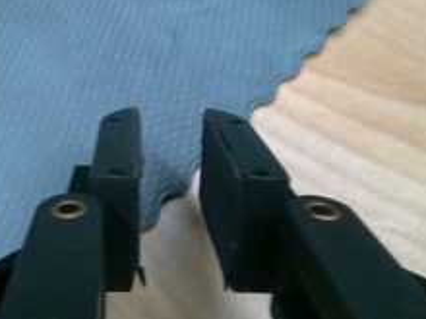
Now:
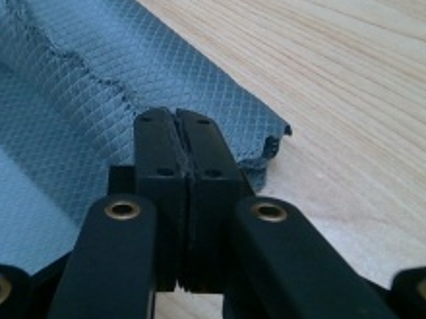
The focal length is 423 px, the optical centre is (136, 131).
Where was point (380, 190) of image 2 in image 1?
out of view
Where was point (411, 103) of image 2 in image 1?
out of view
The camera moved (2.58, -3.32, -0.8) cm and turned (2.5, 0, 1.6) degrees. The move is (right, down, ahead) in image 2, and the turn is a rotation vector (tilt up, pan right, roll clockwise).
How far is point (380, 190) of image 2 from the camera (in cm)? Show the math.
In image 1: out of view, so can't triangulate
Depth ≈ 14.2 cm
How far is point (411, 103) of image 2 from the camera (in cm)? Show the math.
In image 1: out of view, so can't triangulate
Depth ≈ 16.2 cm
